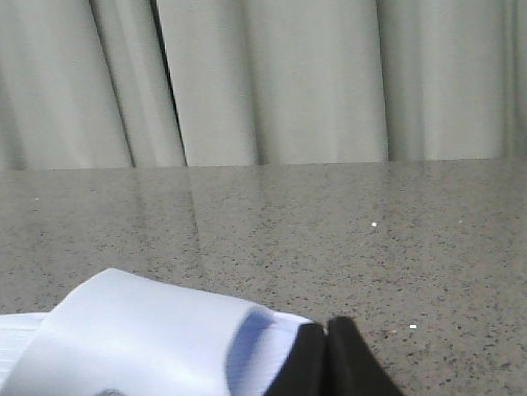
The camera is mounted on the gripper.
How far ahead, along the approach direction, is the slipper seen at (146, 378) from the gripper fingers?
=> 7.0 cm
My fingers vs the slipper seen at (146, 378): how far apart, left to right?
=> left 7.1 cm
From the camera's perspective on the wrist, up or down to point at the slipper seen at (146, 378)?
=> down
